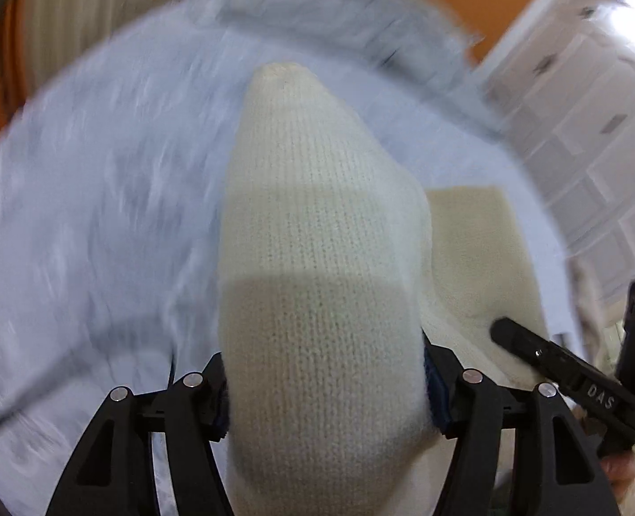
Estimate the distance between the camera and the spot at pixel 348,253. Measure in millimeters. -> 86
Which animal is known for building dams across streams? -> The beaver is known for building dams across streams.
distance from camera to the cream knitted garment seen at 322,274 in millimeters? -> 81
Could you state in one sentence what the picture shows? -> The picture shows a cream knitted item near black gripper jaws, above a surface with pale bedding.
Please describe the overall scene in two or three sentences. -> A cream knitted item is held up close to the camera, with black gripper parts visible along the lower edge. Behind it lies a bed with a pale, wrinkled covering. A white panelled door or cabinet front appears in the upper right.
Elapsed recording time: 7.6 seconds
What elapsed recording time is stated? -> The stated elapsed recording time is 7.6 seconds.
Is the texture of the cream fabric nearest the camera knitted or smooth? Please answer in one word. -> Knitted
